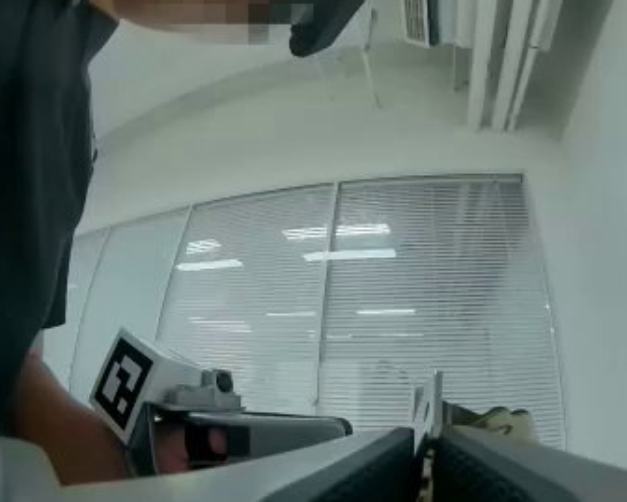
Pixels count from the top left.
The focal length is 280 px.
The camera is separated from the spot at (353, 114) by 1.94 m.
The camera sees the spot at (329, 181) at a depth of 1.70 m.
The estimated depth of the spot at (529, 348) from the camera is 0.90 m.
